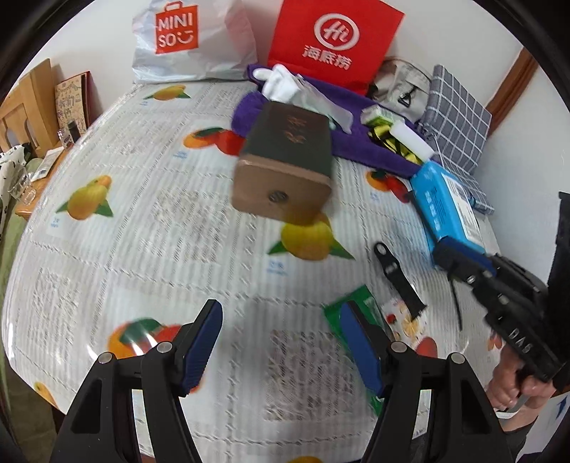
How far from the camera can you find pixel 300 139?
0.18 metres

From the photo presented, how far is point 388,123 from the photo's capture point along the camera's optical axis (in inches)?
12.44

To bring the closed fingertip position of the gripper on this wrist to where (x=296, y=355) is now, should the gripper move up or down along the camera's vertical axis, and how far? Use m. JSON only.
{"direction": "down", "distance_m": 0.051}

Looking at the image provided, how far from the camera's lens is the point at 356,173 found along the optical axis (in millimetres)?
275

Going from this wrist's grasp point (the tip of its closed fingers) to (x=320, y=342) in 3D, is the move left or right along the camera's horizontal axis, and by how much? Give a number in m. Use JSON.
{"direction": "right", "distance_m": 0.032}

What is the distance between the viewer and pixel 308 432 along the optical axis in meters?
0.13

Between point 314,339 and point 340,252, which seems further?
point 340,252

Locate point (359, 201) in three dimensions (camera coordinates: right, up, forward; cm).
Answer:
(9.6, 5.7, 25.4)

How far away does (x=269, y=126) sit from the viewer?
17.9cm

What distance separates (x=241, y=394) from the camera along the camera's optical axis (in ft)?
0.44

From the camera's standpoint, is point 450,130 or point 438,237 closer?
point 438,237

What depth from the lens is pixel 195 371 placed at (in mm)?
72

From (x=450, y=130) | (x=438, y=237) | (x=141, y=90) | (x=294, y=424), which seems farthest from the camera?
(x=450, y=130)

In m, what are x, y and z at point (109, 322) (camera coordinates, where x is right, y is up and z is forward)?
(-0.139, -0.060, 0.129)

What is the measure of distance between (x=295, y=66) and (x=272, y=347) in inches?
19.04

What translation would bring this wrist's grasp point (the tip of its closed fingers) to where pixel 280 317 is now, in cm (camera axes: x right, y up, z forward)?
(0.0, -2.1, 3.9)

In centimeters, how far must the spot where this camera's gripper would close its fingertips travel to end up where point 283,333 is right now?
4.8

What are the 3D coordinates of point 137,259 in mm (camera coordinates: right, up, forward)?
(-123, -10, 158)

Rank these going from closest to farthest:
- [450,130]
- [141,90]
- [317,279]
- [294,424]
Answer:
[294,424], [317,279], [141,90], [450,130]

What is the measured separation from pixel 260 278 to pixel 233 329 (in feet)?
0.15

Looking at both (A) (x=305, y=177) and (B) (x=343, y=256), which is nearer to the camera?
(A) (x=305, y=177)

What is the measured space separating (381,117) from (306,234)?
0.28 m

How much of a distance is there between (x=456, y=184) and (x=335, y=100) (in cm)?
28.2

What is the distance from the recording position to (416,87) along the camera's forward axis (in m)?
0.33

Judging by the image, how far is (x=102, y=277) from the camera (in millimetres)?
142

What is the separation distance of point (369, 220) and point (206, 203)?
0.18m

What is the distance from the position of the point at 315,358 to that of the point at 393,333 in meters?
0.09
